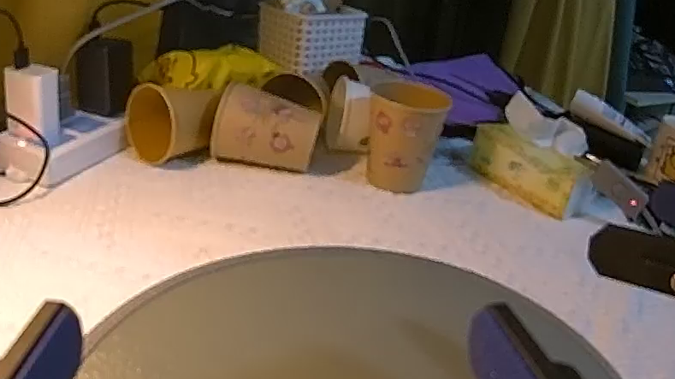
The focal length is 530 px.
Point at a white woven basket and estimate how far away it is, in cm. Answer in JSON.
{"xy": [300, 42], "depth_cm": 55.5}
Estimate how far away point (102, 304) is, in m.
0.28
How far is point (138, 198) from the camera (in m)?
0.39
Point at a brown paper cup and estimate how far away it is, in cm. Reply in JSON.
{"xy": [405, 112], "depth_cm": 40.4}
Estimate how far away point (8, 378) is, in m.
0.08
